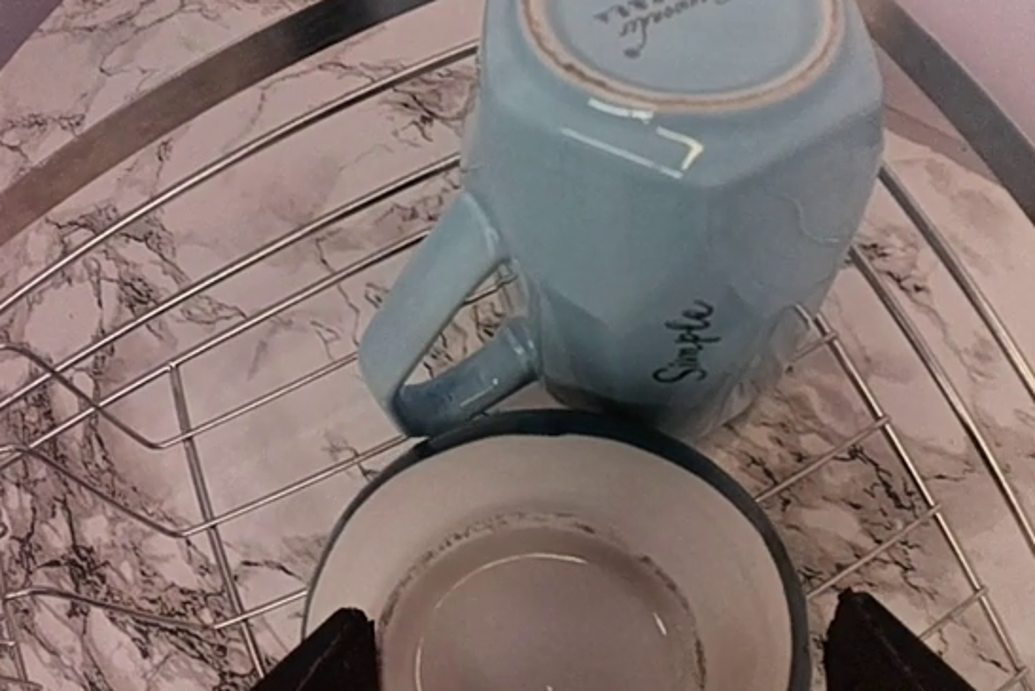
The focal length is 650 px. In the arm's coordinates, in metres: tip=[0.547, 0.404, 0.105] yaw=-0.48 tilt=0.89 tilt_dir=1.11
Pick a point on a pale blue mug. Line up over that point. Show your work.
Pale blue mug: at (674, 129)
Spot straight below the gripper: (597, 643)
Error right in the image ≈ 0.012 m
Error up in the image ≈ 0.063 m
Image right, in the arm's axes = (cos(yaw), sin(yaw)) = (cos(-0.48), sin(-0.48)) = (0.887, -0.462)
Image up, in the arm's axes = (-sin(yaw), cos(yaw)) = (0.462, 0.887)
Move = error right · image right + error up · image up = 0.012 · (0.887, -0.462) + 0.063 · (0.462, 0.887) = (0.040, 0.050) m
New position = tip + move = (0.547, 0.404) + (0.040, 0.050) = (0.587, 0.454) m
Length of the move = √(0.040² + 0.050²) = 0.064 m
Lined up before the move (within 0.02 m)? 0.064 ≥ 0.02, so no
